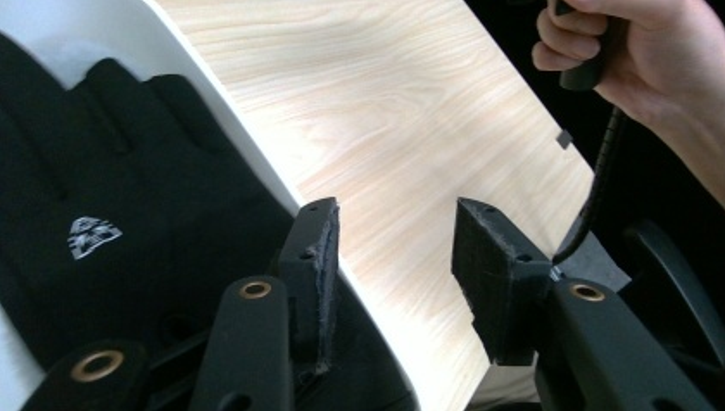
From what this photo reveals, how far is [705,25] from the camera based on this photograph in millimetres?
203

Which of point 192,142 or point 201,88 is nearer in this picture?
point 192,142

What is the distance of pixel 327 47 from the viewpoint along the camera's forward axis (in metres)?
0.380

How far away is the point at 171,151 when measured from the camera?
0.153 metres

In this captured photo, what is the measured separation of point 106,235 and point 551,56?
10.95 inches

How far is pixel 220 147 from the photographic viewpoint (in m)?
0.165

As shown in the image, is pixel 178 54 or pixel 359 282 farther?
pixel 359 282

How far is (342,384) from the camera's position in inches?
5.63

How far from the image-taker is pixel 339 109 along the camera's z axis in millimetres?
352

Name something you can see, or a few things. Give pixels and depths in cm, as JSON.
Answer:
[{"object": "small white logo", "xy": [92, 235], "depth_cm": 13.1}]

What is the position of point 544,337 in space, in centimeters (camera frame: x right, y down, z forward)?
(3.6, 2.6, 7.3)

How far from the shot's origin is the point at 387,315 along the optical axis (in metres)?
0.289

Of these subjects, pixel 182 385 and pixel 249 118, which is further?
pixel 249 118

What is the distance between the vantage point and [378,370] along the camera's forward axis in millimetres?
146

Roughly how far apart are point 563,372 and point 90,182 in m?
0.158

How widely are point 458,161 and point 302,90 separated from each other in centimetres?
18.5

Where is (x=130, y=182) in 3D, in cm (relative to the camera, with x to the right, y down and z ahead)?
(-8.8, -0.9, 14.2)

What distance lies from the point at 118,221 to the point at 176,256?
0.079 feet
